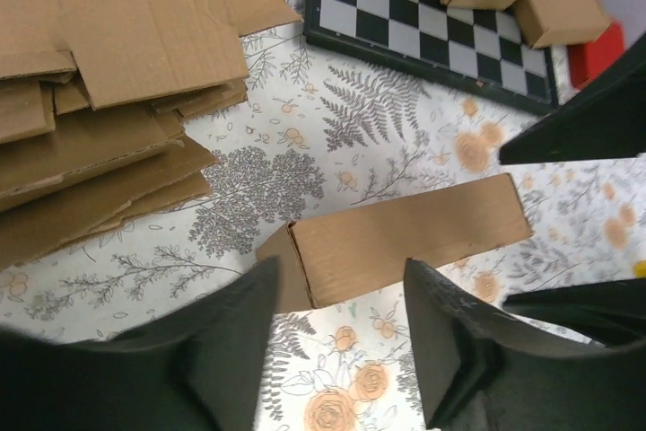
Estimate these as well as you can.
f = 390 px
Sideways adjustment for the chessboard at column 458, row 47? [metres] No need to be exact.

right by 0.12 m

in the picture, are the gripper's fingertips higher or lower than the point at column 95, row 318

higher

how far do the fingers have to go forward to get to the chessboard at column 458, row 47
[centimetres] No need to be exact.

33 cm

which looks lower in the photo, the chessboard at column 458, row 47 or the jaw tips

the jaw tips

